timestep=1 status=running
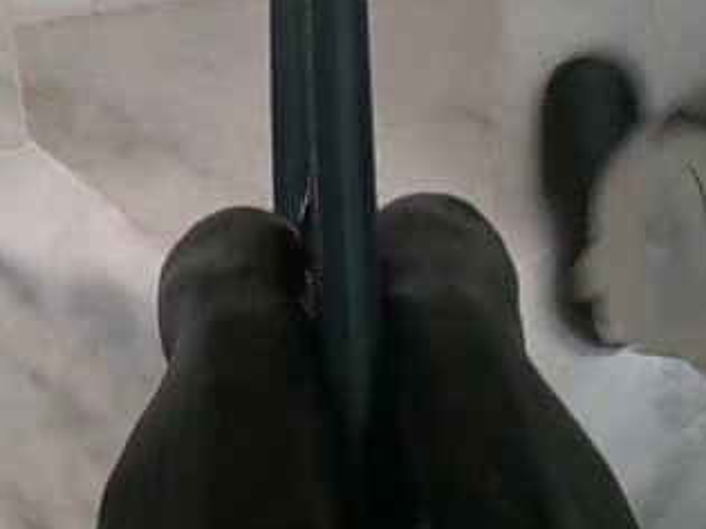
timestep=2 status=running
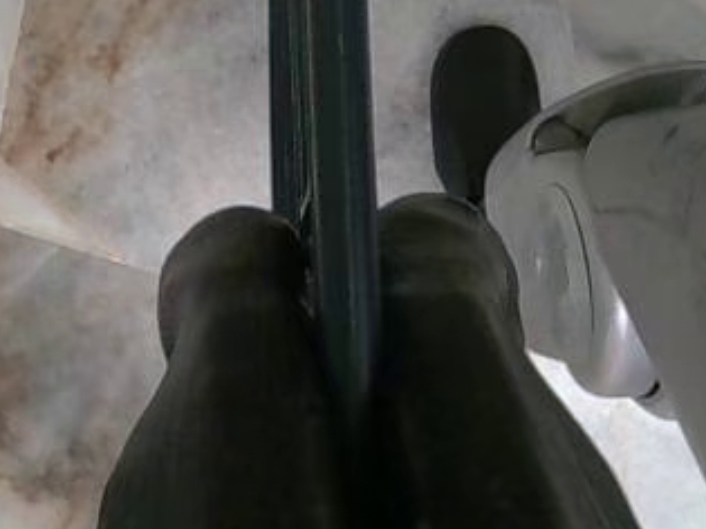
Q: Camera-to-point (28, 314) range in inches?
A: 25.6
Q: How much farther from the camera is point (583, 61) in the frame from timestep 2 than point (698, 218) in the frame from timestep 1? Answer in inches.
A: 12.5
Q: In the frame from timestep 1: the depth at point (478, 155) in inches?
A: 24.5
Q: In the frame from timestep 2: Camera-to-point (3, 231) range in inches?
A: 25.0
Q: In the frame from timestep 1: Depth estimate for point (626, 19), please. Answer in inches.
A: 23.6
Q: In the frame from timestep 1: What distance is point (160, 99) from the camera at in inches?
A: 24.3
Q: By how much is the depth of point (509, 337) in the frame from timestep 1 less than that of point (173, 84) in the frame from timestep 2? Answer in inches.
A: 20.9
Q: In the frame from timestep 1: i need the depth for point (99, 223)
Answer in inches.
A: 25.2
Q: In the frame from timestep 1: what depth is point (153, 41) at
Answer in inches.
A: 23.9
